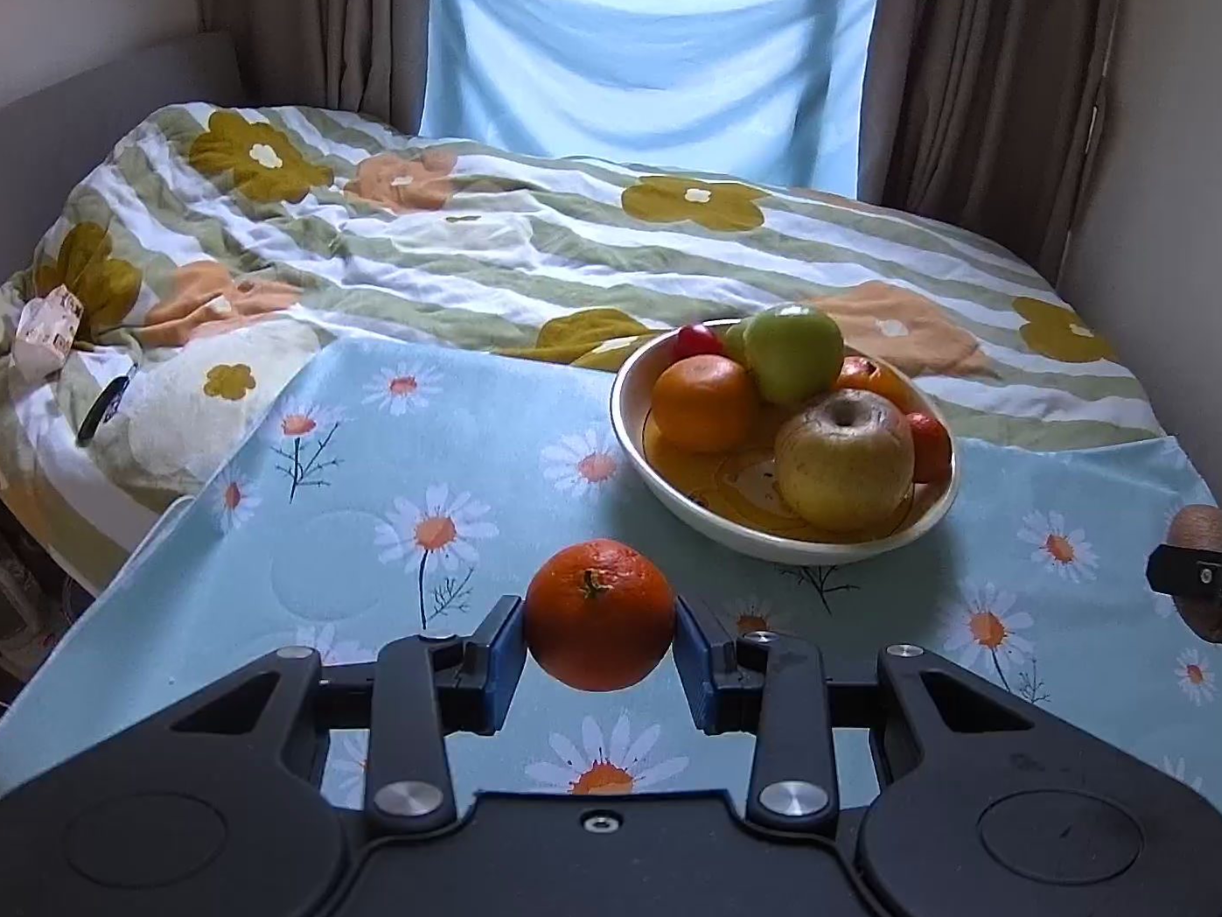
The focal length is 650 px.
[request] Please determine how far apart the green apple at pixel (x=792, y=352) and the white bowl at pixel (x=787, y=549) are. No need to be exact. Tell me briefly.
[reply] My estimate is 106 mm.
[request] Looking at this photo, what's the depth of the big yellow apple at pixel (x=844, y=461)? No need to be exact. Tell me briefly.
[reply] Roughly 289 mm from the viewpoint.
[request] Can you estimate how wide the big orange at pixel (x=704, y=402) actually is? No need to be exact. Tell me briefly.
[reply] That'd be about 60 mm.
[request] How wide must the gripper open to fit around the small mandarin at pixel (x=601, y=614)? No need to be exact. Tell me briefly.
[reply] Approximately 34 mm.
